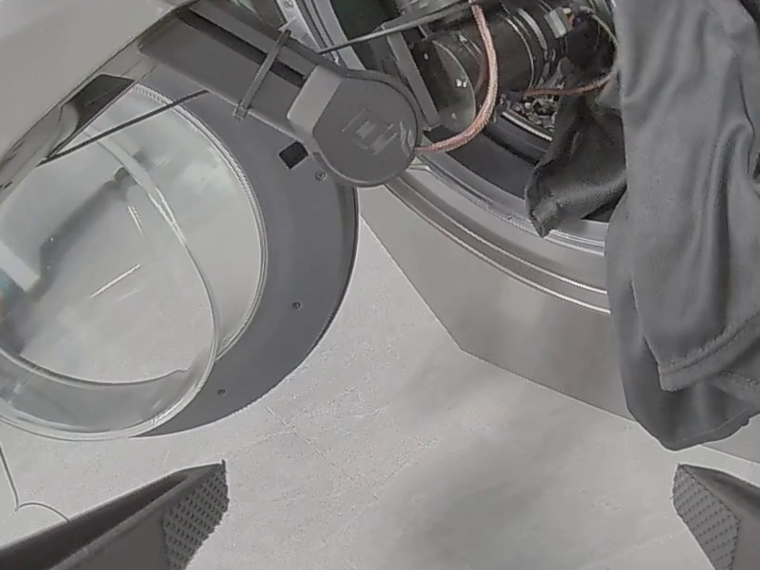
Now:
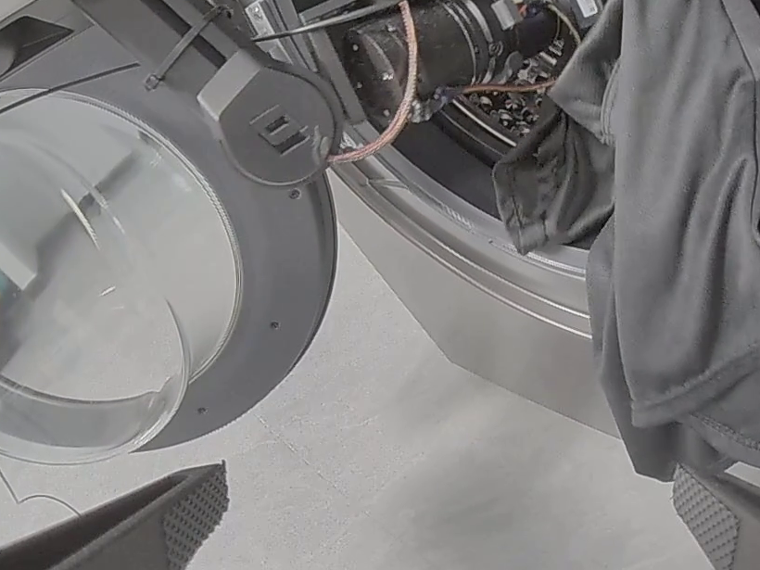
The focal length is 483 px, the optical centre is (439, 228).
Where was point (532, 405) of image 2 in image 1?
[542, 391]
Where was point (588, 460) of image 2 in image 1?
[598, 442]
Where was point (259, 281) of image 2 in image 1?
[283, 260]
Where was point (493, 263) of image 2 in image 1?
[511, 244]
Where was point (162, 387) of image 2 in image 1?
[189, 364]
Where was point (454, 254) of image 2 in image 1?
[471, 235]
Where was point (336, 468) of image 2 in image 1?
[348, 457]
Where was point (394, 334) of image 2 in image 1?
[403, 325]
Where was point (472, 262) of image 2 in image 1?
[488, 243]
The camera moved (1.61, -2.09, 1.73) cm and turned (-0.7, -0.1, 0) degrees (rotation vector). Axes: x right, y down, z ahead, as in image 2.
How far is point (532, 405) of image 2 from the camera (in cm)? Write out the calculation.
Match in image 1: (542, 391)
Lens distortion: too large to triangulate
Depth by eye: about 59.0 cm
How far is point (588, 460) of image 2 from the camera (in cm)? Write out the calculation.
Match in image 1: (598, 442)
Lens distortion: too large to triangulate
Depth by eye: about 50.4 cm
